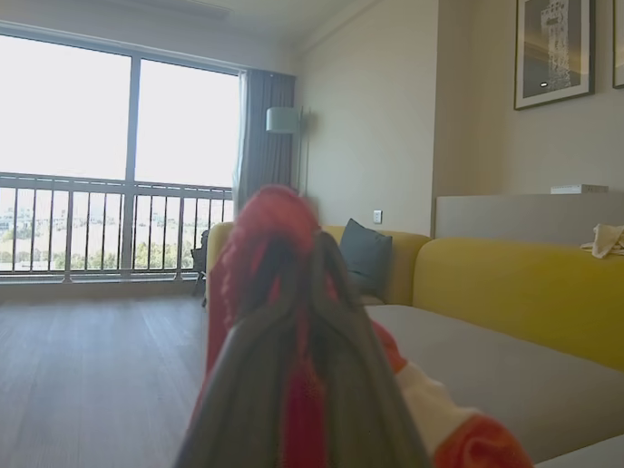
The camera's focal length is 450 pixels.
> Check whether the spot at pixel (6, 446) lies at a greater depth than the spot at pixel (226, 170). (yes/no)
no
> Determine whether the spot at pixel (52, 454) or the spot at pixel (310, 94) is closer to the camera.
the spot at pixel (52, 454)
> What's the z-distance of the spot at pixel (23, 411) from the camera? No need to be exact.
about 157 centimeters
